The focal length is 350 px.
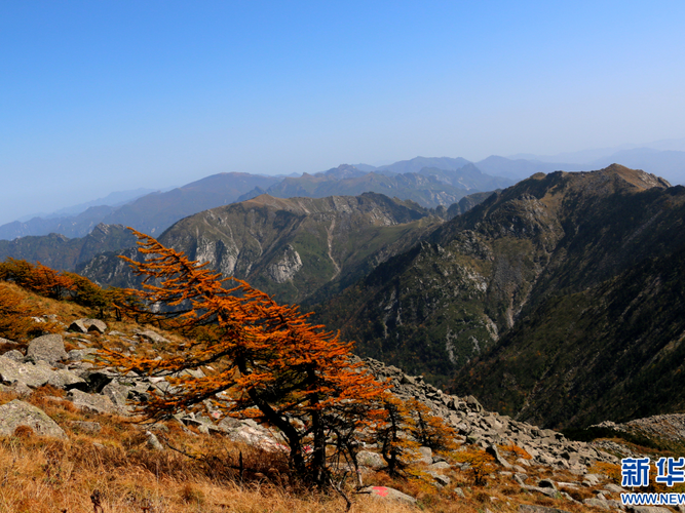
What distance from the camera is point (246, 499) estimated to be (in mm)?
10371

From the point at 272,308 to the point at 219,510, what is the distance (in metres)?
5.94

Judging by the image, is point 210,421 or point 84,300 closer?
point 210,421

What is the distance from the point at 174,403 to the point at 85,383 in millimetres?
12239

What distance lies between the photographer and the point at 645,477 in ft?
89.3

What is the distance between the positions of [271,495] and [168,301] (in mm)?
7295

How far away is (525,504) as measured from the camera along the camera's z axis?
1989cm

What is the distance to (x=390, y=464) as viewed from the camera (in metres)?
20.4

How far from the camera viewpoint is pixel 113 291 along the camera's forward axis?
38.6 meters

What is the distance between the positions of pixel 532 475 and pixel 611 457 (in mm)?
21055

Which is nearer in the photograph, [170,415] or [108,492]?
[108,492]

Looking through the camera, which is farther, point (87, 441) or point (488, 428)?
point (488, 428)

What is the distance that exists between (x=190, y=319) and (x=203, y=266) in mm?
2038

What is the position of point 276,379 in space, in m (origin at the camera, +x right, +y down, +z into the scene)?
(-2.30, 4.33, 12.27)

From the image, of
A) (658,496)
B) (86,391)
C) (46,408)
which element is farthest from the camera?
(658,496)

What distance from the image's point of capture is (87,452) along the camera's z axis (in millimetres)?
11480

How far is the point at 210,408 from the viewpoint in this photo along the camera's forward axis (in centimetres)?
2232

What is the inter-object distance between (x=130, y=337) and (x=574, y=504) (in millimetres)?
38662

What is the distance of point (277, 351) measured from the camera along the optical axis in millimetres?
12635

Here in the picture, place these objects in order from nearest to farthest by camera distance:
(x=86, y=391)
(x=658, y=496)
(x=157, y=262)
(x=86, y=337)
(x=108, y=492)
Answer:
(x=108, y=492) → (x=157, y=262) → (x=86, y=391) → (x=658, y=496) → (x=86, y=337)

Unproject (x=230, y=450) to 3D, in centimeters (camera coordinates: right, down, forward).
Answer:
(-525, 918, 1646)

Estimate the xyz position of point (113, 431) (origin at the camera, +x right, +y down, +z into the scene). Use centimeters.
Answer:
(-963, 740, 1483)

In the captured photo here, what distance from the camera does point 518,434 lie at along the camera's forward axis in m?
40.8
